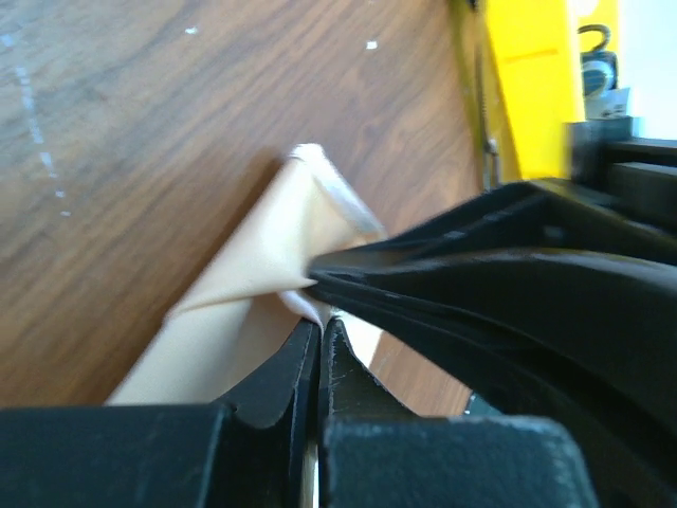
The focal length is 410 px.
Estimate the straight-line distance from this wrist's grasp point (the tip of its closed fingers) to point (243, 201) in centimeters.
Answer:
5.6

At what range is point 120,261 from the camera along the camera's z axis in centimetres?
12.3

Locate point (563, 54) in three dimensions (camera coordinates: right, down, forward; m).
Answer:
(0.161, -0.150, 0.302)

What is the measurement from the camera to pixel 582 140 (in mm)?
120

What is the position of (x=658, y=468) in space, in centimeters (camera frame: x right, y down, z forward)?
(4.7, 3.2, 6.1)

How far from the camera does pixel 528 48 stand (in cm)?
31.1

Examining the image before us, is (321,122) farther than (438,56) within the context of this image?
No

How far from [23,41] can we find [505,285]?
129 millimetres

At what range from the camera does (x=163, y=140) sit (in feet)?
0.430

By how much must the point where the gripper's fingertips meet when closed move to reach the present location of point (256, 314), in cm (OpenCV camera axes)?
(-2.4, -0.4, 0.1)

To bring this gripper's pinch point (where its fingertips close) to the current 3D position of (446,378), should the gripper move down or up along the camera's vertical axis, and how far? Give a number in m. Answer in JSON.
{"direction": "down", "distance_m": 0.069}

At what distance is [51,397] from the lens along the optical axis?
0.112 m

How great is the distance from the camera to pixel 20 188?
103mm

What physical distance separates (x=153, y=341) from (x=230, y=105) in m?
0.086

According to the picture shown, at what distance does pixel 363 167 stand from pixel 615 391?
6.45 inches

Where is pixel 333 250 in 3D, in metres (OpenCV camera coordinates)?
(-0.004, -0.003, 0.158)

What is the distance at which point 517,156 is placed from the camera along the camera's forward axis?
1.311ft

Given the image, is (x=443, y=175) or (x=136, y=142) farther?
(x=443, y=175)

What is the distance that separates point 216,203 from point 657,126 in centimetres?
65.7

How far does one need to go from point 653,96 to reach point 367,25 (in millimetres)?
529

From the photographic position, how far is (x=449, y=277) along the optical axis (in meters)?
0.100

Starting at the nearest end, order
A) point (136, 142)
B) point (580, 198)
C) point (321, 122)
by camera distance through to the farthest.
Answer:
point (580, 198) < point (136, 142) < point (321, 122)

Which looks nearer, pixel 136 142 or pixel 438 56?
pixel 136 142

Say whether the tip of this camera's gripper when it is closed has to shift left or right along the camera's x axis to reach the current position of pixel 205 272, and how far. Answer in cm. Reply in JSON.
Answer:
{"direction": "left", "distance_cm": 3.9}

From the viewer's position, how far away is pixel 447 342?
0.346 ft

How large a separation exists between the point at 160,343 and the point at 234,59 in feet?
0.336

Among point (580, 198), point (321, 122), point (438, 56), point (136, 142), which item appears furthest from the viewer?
point (438, 56)
